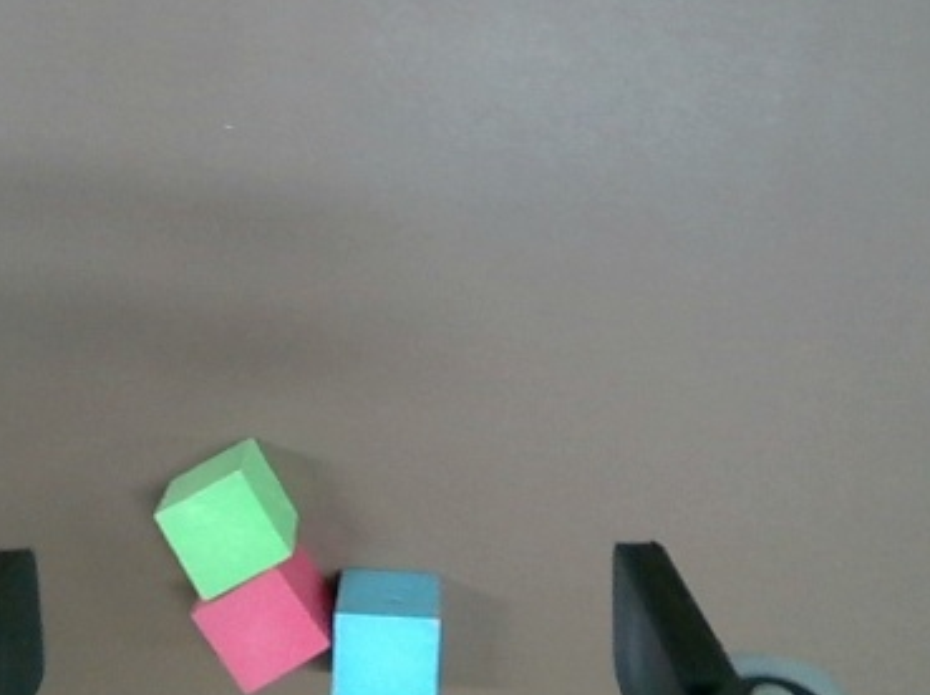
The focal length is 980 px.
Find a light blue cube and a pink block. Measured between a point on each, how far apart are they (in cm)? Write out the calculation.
Light blue cube: pixel (384, 620), depth ~ 57.2 cm
Pink block: pixel (268, 625), depth ~ 57.0 cm
Gap in the image plane ~ 6.8 cm
Depth gap = 57.2 - 57.0 = 0.2 cm
Distance = sqrt(gap in the image plane**2 + depth gap**2) = sqrt(6.8**2 + 0.2**2) = 6.8 cm
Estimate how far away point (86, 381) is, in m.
0.616
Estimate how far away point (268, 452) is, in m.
0.619
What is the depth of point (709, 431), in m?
0.616
